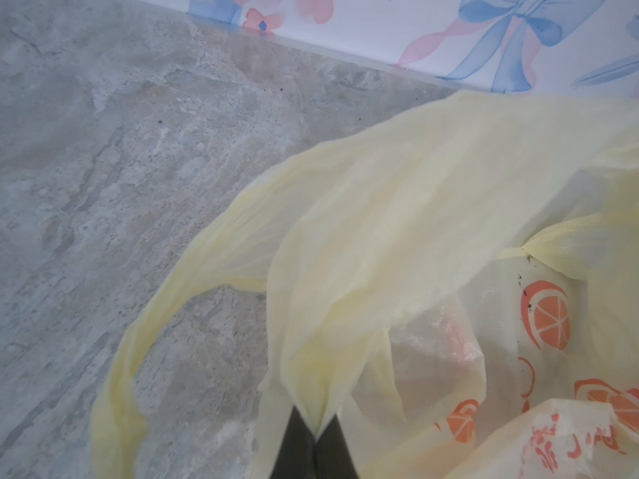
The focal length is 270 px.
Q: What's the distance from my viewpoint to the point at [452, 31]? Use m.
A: Estimated at 0.297 m.
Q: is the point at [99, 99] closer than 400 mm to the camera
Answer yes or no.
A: yes
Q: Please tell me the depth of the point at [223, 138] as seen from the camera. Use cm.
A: Depth: 22.4 cm.
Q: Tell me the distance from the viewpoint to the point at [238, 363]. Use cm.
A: The camera is 17.9 cm from the point at [238, 363].
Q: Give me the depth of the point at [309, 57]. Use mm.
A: The camera is 275 mm from the point at [309, 57].
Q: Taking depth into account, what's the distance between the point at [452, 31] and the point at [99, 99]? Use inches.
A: Around 13.7 in.
